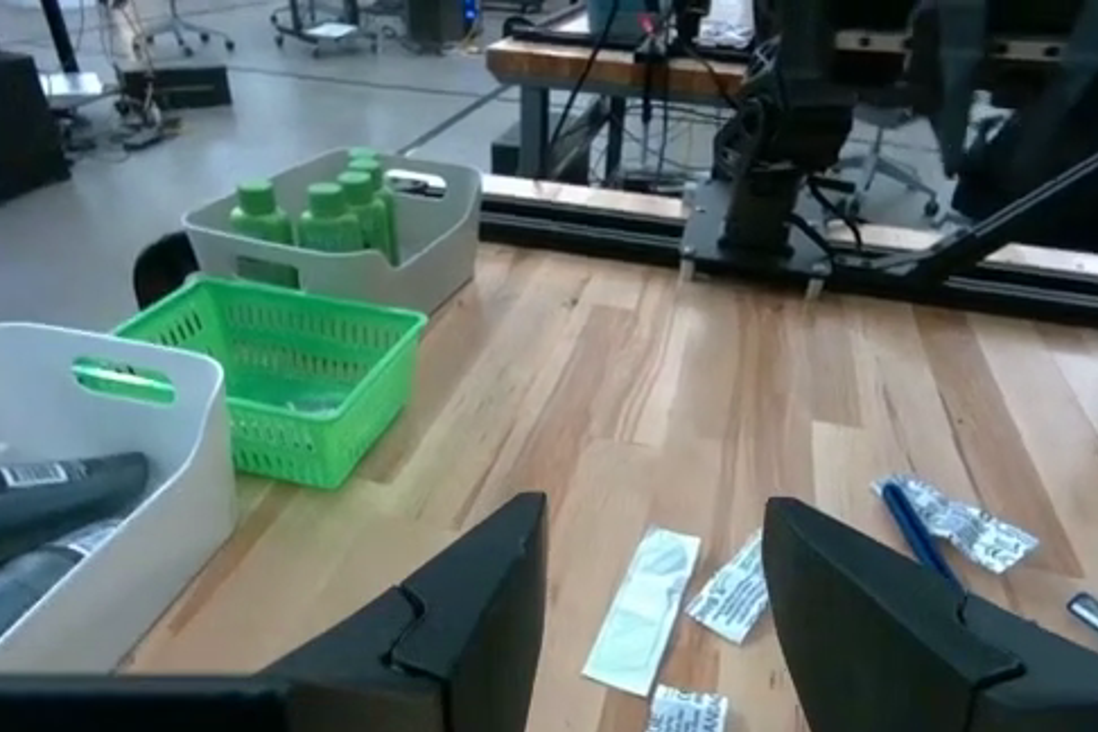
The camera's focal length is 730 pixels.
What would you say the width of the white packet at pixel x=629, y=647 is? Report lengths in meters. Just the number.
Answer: 0.028
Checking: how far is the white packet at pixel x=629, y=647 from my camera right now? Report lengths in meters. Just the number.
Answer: 0.311
